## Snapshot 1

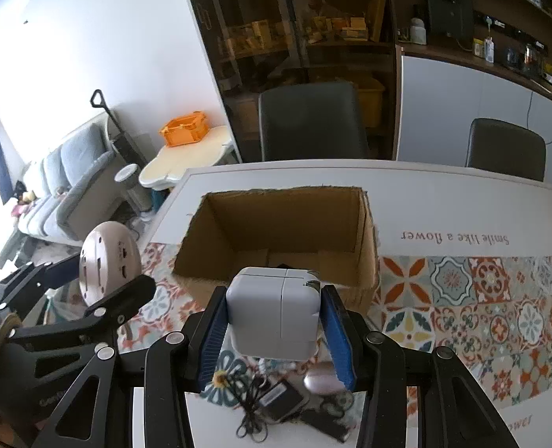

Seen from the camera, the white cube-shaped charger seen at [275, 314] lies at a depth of 10 centimetres.
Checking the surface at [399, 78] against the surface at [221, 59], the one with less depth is the surface at [399, 78].
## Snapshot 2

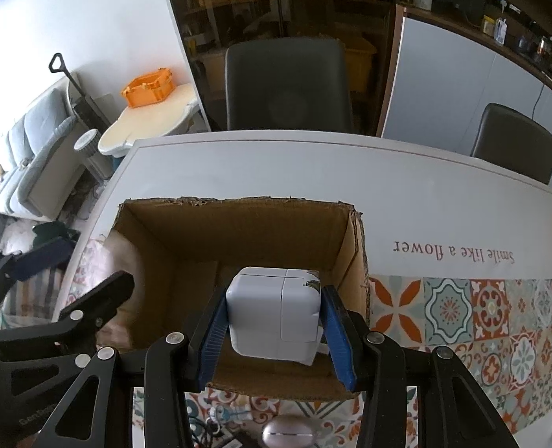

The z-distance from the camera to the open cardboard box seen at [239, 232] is 24 centimetres.
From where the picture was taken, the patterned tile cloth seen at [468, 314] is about 25 centimetres away.
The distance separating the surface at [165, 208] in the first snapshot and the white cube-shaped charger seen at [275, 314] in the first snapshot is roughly 61 centimetres.
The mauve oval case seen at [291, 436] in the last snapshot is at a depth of 19 centimetres.
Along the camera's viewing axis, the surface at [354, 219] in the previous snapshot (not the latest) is 34 centimetres out.
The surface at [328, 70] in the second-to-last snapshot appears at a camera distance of 102 centimetres.
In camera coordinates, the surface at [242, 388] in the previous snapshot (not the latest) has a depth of 29 centimetres.
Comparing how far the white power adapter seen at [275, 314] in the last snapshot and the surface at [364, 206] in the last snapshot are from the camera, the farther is the surface at [364, 206] in the last snapshot.
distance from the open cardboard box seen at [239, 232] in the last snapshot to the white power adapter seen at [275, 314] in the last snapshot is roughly 15 centimetres
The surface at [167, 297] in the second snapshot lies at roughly 30 centimetres from the camera.
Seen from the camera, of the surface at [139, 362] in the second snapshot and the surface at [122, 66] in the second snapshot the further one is the surface at [122, 66] in the second snapshot.
